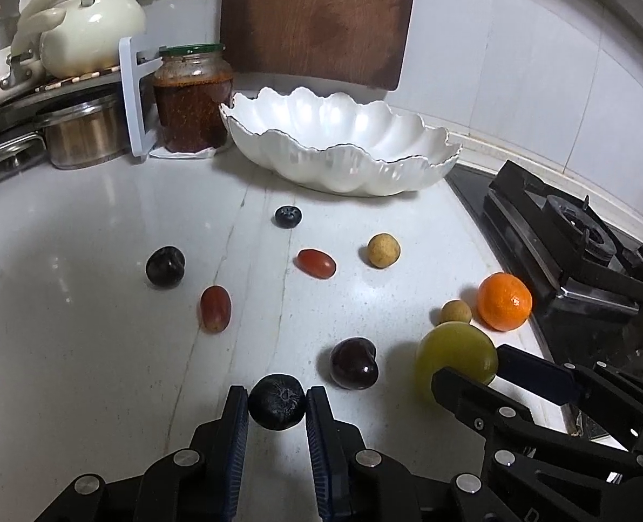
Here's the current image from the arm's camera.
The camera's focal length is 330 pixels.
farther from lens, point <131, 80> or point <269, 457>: point <131, 80>
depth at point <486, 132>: 0.520 metres
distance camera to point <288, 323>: 0.202 metres
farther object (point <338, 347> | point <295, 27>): point <295, 27>
